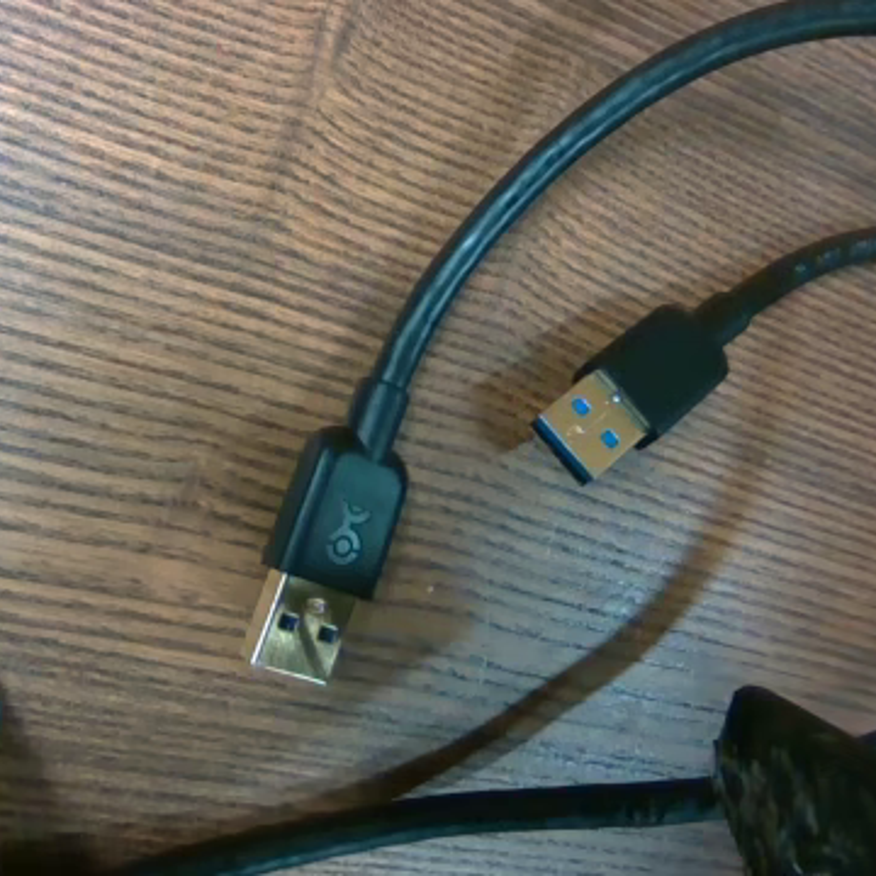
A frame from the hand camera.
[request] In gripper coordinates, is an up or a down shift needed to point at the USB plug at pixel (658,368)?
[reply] up
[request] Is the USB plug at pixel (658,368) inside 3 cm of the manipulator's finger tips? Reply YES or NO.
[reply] NO
